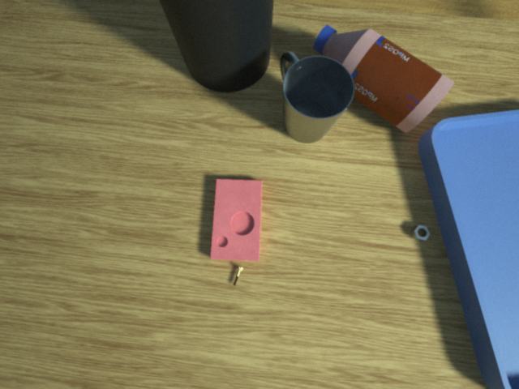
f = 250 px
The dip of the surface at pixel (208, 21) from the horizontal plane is 90°.
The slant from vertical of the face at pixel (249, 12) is 1°.
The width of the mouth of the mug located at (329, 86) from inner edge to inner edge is 2.8 inches.
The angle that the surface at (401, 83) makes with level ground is 33°.
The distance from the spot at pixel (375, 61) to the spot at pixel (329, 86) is 2.1 inches.
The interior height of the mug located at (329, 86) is 2.8 inches.
